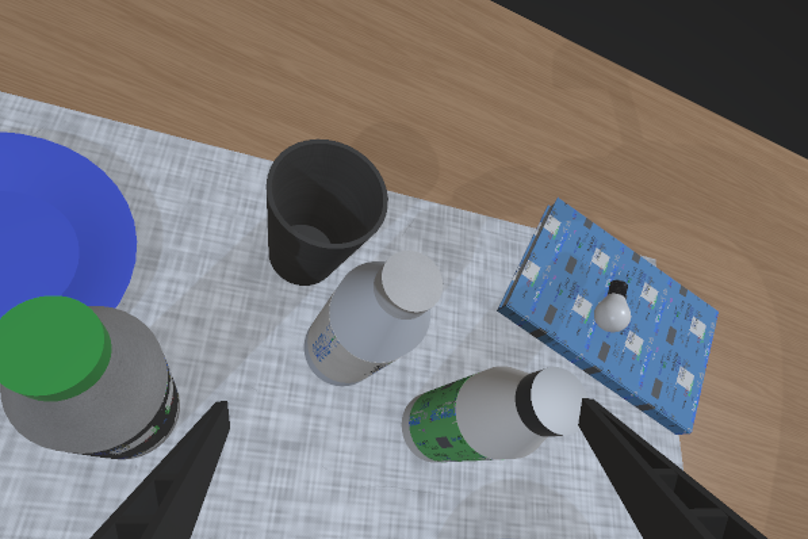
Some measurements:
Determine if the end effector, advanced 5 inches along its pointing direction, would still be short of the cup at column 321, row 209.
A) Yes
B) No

A)

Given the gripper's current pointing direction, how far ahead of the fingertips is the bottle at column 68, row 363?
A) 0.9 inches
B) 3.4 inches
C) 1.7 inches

A)

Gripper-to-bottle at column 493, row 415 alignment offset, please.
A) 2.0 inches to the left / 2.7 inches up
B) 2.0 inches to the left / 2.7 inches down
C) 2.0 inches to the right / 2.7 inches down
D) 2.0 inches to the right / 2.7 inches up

C)

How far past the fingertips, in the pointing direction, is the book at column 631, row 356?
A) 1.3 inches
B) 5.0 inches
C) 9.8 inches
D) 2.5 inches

C)

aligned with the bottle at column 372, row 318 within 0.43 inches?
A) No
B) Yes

A)

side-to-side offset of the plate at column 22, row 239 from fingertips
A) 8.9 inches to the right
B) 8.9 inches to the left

B)

